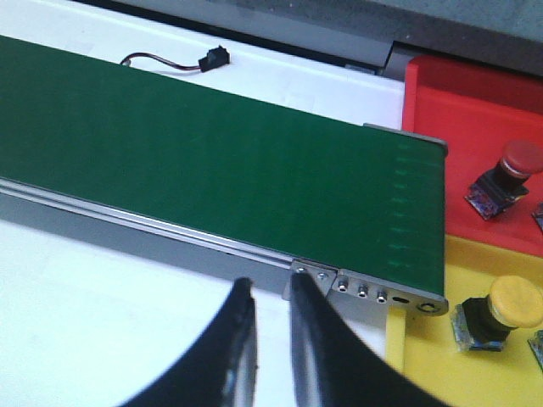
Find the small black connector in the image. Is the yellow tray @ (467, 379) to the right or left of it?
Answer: right
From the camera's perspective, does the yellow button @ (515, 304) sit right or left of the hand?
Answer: right
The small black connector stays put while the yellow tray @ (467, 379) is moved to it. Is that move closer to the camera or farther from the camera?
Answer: farther
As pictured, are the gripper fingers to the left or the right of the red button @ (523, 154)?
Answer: left
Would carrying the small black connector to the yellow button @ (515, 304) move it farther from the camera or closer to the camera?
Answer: closer
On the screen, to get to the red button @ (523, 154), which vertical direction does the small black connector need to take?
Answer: down
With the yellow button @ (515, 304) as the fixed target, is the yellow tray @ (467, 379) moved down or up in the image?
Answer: up
